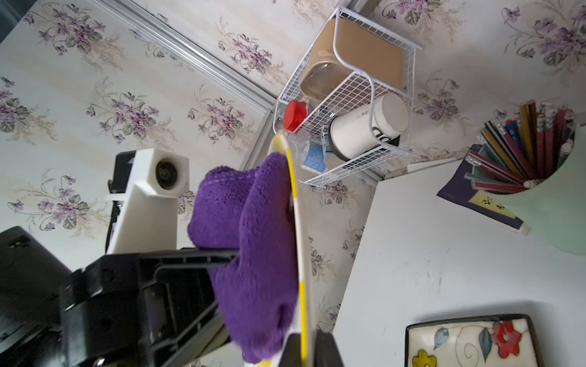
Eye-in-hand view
How much farther from the viewer is the surface at column 97, row 254 than the surface at column 544, row 163? (Unit: centimetres)
Answer:
About 27.8 cm.
Who is nearer to the camera, the surface at column 190, row 297 or the surface at column 103, row 292?
Answer:
The surface at column 103, row 292 is nearer.
The surface at column 190, row 297 is how far from the surface at column 161, row 277? (Unit: centimetres)
Answer:
About 2.1 cm, straight-line.
Find the real distance, not the image one, between the surface at column 544, row 163 and the surface at column 355, row 101. (Unit: centimetres)
Answer:
Somewhere around 26.9 cm.
From this vantage point, how far off is the surface at column 355, row 101? (Unit: centimetres)
Answer:
Roughly 46.3 cm from the viewpoint.
Estimate how far the surface at column 97, row 254 lies from the surface at column 103, row 292 in the physical scene. (Unit: centimetres)
Answer:
Looks like 55.8 cm.
Give me the depth of the surface at column 219, row 246. (Unit: centimetres)
Answer:
Roughly 15.4 cm from the viewpoint.
How far does the camera sit from the surface at column 161, row 277? (Unit: centimetres)
Answer:
Maybe 16.2 cm.
